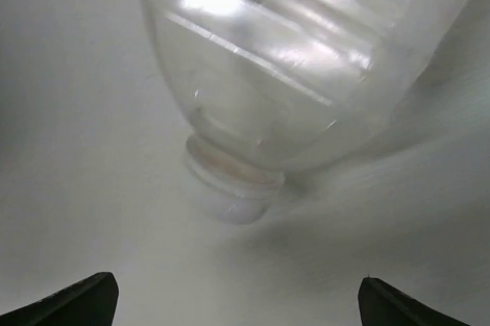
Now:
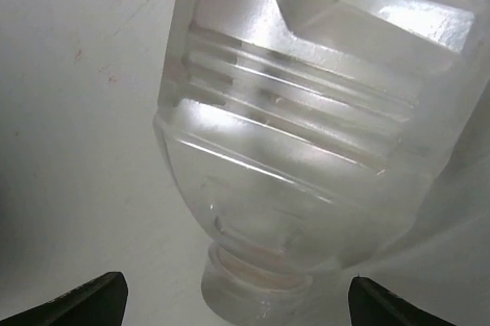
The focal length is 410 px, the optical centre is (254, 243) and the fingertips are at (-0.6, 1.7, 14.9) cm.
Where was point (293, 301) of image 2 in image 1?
[266, 197]
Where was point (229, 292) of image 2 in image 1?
[206, 184]
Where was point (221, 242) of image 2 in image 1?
[201, 131]
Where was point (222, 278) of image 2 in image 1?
[199, 169]
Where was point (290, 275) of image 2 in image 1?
[264, 170]
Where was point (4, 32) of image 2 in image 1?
out of view
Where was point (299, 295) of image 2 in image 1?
[272, 191]
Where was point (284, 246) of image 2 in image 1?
[262, 139]
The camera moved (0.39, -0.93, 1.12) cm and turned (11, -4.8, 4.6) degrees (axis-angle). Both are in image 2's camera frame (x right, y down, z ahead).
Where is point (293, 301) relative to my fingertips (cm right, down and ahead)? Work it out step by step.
Same point in image 1: (266, 197)
Lens distortion: small
Without the rotation = (266, 197) rotated by (-11, 4.8, -4.6) degrees = (300, 274)
Parallax in y = 274 - 301 = -27 px
Pixels from centre = 274 - 243 = 31 px
Depth = (focal length * move down - pixels from centre * move ahead) / parallax = (410 * (-0.93) - 31 * 1.12) / (-27) = (-381.3 - 34.72) / (-27) = -416.02 / (-27) = 15.4 cm
Right of the camera = (x - centre x) * depth / focal length = (293 - 254) * 15.4 / 410 = 1.5 cm
Down from the camera = (y - centre y) * depth / focal length = (301 - 243) * 15.4 / 410 = 2.2 cm
From the fingertips = (right, down, depth) - fingertips = (1.5, 2.2, 15.4) - (-0.6, 1.7, 14.9) = (2.1, 0.5, 0.5) cm
Would the fingertips close on that exact spot? maybe
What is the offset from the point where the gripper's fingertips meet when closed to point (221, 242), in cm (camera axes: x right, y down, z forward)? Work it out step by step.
Same point in image 1: (201, 131)
Lens distortion: small
Without the rotation = (201, 131) rotated by (-11, 4.8, -4.6) degrees = (231, 216)
Parallax in y = 216 - 242 = -26 px
Pixels from centre = 216 - 243 = -27 px
Depth = (focal length * move down - pixels from centre * move ahead) / parallax = (410 * (-0.93) - (-27) * 1.12) / (-26) = (-381.3 - (-30.24)) / (-26) = -351.06 / (-26) = 13.5 cm
Right of the camera = (x - centre x) * depth / focal length = (221 - 254) * 13.5 / 410 = -1.1 cm
Down from the camera = (y - centre y) * depth / focal length = (242 - 243) * 13.5 / 410 = 0.0 cm
From the fingertips = (right, down, depth) - fingertips = (-1.1, 0.0, 13.5) - (-0.6, 1.7, 14.9) = (-0.5, -1.7, -1.4) cm
Would the fingertips close on that exact spot? no
